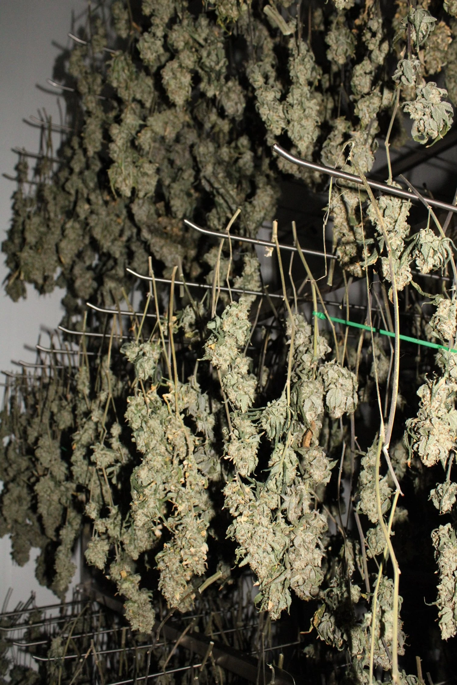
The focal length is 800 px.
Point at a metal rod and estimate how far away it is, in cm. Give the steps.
Position in the image: (204, 286)
Opposite edges: (126, 269), (282, 296)
Size in pixels = √((282 − 126)² + (296 − 269)²) = 158 px
Actual size ≈ 27.0 cm
Distance from the camera = focal length × actual size / size in pixels = 800 × 27.0 / 158 = 136.7 cm
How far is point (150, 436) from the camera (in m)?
1.202
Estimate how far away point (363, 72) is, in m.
1.339
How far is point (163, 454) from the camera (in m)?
1.191
